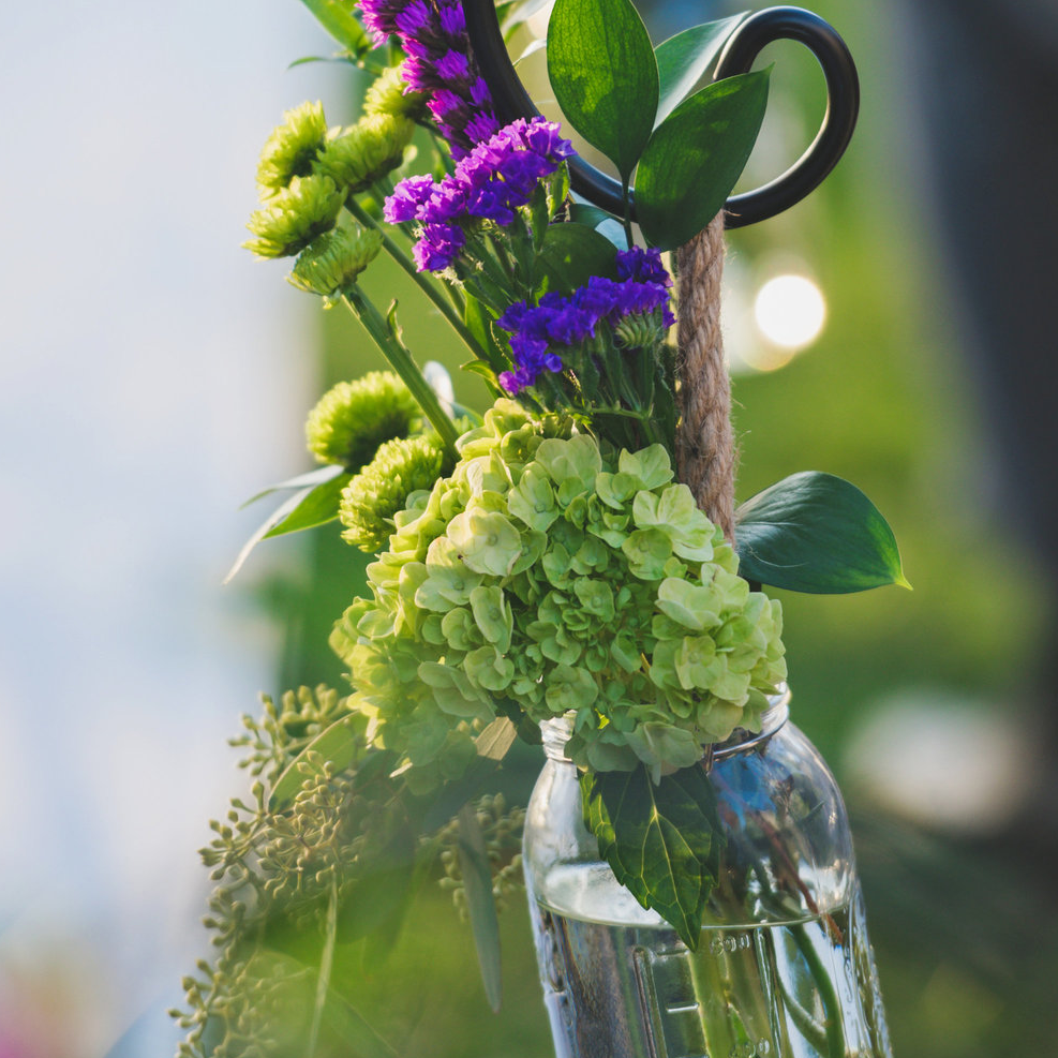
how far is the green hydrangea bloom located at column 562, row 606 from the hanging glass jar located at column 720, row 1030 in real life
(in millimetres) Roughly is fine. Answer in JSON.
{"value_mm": 145}
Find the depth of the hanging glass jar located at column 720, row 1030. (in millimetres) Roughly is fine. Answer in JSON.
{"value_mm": 805}
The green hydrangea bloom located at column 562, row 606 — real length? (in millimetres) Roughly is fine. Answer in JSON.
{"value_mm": 114}
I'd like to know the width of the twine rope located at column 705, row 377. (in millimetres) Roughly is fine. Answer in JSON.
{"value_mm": 13}
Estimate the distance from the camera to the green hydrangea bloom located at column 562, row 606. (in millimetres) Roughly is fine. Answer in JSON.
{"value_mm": 761}
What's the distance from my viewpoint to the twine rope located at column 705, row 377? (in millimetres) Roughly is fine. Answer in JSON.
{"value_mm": 798}
